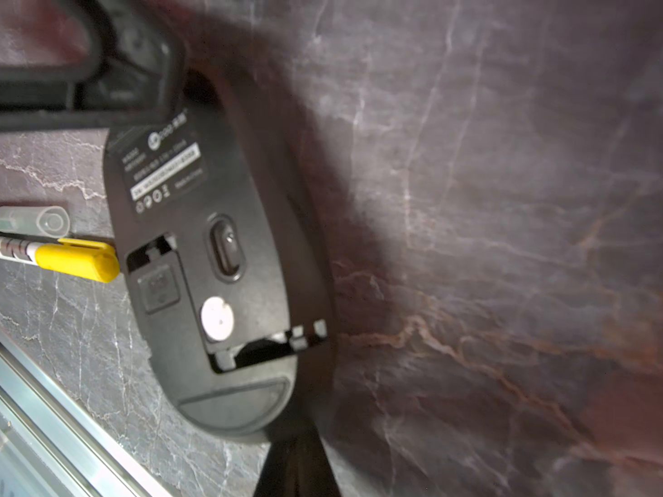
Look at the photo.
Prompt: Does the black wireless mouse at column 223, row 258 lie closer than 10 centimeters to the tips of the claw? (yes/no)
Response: Yes

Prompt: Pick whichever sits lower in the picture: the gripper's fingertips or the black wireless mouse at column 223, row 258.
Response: The gripper's fingertips

